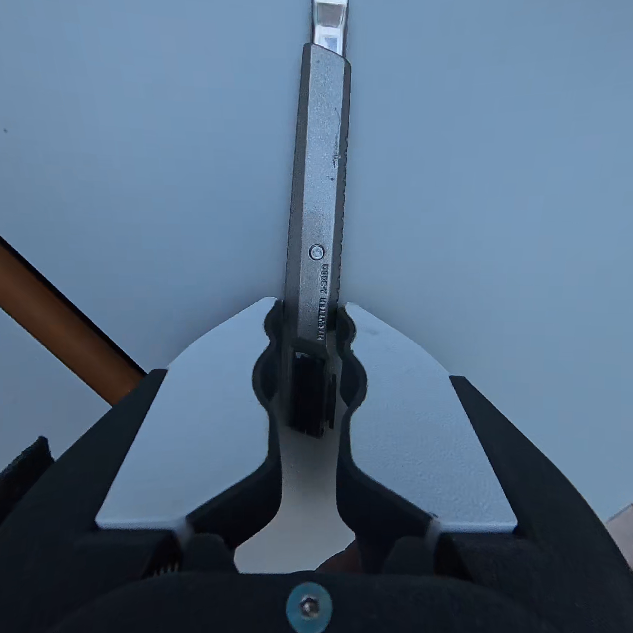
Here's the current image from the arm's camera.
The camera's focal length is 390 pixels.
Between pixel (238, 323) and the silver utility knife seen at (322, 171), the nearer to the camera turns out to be pixel (238, 323).
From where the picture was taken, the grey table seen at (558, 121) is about 13.5 centimeters away.
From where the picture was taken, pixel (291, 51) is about 12.9 centimeters away.
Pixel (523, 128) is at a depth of 13.5 centimeters.
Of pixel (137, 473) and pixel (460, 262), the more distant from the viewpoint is pixel (460, 262).
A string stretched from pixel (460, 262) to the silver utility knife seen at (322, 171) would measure 5.9 centimeters.
